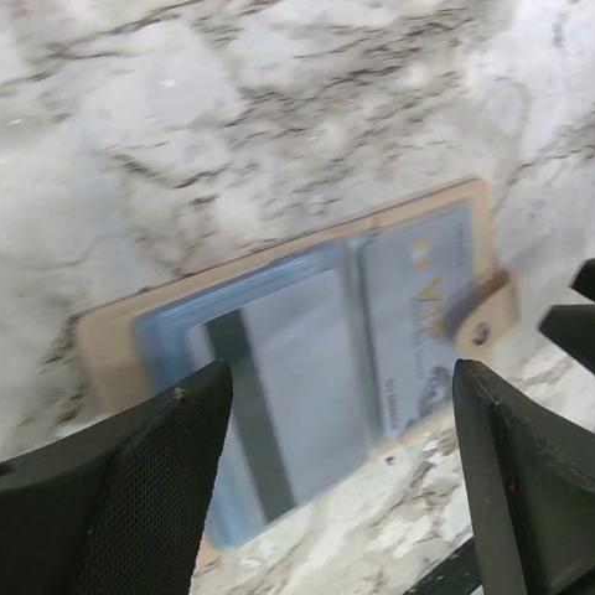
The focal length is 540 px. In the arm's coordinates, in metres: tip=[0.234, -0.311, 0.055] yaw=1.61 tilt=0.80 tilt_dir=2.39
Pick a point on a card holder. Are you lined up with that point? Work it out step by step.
Card holder: at (342, 316)
Where the gripper would land if lowered straight down: (277, 329)
Gap right in the image: about 0.028 m
Gap up in the image: about -0.003 m
Image right, in the arm's axes = (cos(yaw), sin(yaw)) = (cos(1.61), sin(1.61)) = (-0.039, 0.999)
Image up, in the arm's axes = (-sin(yaw), cos(yaw)) = (-0.999, -0.039)
Move = gap right * image right + gap up * image up = 0.028 * (-0.039, 0.999) + (-0.003) * (-0.999, -0.039) = (0.002, 0.028) m
New position = tip + move = (0.234, -0.311) + (0.002, 0.028) = (0.236, -0.283) m
Distance to move = sqrt(0.002^2 + 0.028^2) = 0.028 m
Lined up (within 0.02 m)? 0.028 >= 0.02, so no
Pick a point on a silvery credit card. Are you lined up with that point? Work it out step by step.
Silvery credit card: at (415, 257)
Where the gripper would land if lowered straight down: (277, 329)
Gap right in the image: about 0.064 m
Gap up in the image: about 0.014 m
Image right, in the arm's axes = (cos(yaw), sin(yaw)) = (cos(1.61), sin(1.61)) = (-0.039, 0.999)
Image up, in the arm's axes = (-sin(yaw), cos(yaw)) = (-0.999, -0.039)
Move = gap right * image right + gap up * image up = 0.064 * (-0.039, 0.999) + 0.014 * (-0.999, -0.039) = (-0.016, 0.063) m
New position = tip + move = (0.234, -0.311) + (-0.016, 0.063) = (0.218, -0.248) m
Distance to move = sqrt((-0.016)^2 + 0.063^2) = 0.065 m
Lined up (within 0.02 m)? 0.065 >= 0.02, so no
